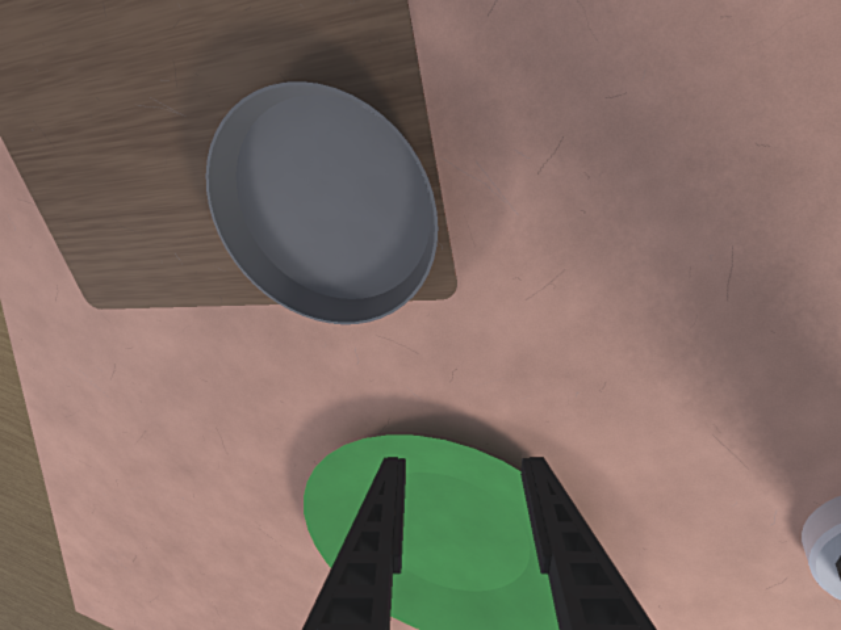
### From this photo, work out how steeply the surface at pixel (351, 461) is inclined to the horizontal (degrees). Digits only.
19

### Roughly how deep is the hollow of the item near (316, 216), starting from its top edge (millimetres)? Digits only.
18

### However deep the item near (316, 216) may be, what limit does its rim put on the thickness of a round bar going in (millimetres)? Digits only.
143

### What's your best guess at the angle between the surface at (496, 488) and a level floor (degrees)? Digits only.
18

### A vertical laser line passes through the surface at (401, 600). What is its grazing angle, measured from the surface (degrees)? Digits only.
71

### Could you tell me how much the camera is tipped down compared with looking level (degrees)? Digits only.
55

